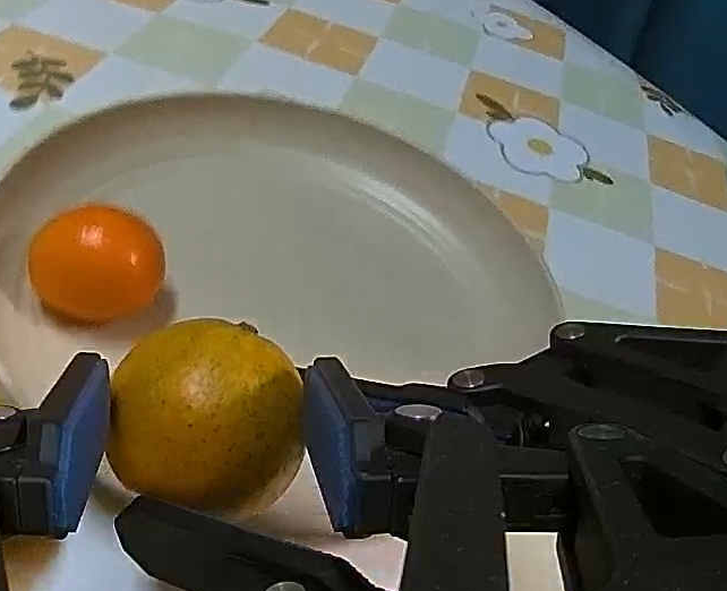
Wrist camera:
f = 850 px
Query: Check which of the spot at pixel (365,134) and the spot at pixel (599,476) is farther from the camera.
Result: spot at pixel (365,134)
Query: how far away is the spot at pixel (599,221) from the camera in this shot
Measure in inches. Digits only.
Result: 15.3
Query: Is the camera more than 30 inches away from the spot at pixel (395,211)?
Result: no
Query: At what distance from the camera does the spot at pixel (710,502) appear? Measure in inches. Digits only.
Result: 3.4
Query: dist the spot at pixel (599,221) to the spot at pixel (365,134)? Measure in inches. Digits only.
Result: 5.0
